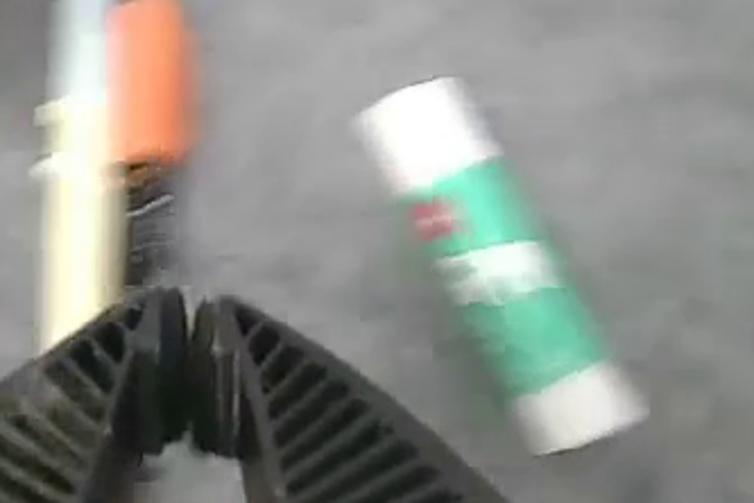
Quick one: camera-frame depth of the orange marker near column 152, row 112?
Approximately 23.4 centimeters
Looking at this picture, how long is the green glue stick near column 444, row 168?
Approximately 8.8 centimeters
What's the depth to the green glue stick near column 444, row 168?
Approximately 22.8 centimeters
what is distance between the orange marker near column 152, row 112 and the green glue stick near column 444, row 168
Approximately 6.8 centimeters
